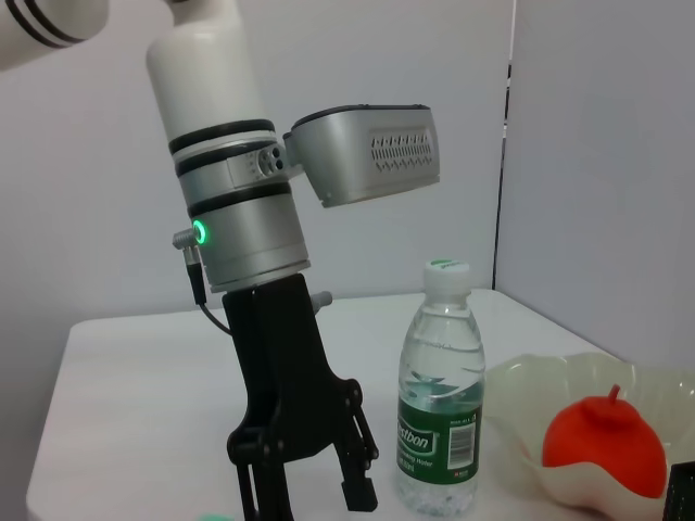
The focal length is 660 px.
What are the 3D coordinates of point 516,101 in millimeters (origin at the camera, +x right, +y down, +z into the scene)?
(226, -226, 928)

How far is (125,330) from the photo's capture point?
81.1 centimetres

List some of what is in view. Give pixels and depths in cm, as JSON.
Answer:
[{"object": "round red-orange fruit", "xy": [603, 445], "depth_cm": 47.0}]

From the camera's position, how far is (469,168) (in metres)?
0.958

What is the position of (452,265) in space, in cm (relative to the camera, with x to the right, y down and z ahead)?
(6.5, 0.2, 44.1)

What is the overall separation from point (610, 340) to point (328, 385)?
51.2 centimetres

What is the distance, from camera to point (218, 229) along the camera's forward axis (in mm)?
350

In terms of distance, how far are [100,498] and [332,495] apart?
0.168 meters

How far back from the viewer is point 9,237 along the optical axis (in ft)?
2.654

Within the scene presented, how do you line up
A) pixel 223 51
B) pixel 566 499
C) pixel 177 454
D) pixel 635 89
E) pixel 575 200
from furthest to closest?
pixel 575 200 > pixel 635 89 > pixel 177 454 > pixel 566 499 > pixel 223 51

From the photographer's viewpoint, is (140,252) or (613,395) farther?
(140,252)

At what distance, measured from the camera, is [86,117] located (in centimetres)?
80.0

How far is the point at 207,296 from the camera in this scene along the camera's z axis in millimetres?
899

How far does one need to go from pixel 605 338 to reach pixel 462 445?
1.306ft

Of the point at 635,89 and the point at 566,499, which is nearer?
the point at 566,499

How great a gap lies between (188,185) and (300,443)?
15.0 cm

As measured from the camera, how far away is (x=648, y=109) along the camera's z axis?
69.0 centimetres

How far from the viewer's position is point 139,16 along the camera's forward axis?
787mm
